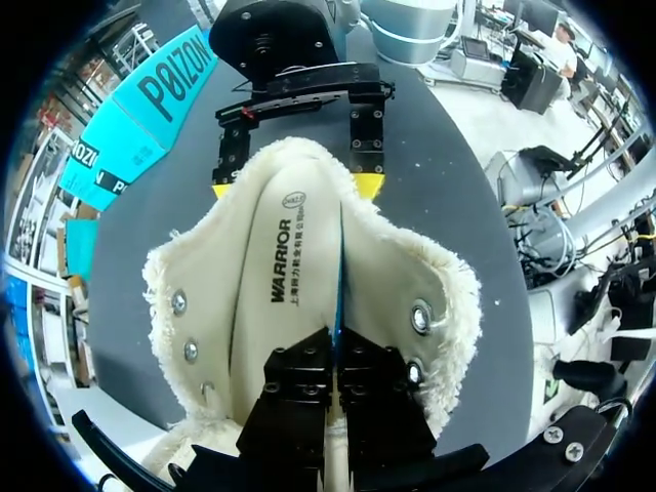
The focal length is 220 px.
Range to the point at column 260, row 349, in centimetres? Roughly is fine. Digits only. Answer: 10
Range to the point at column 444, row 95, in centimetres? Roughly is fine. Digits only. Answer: 113
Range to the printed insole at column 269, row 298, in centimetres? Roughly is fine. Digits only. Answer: 11
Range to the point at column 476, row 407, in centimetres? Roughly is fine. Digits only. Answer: 11
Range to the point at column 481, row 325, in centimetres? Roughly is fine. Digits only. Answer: 13
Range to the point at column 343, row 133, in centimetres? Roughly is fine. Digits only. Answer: 18
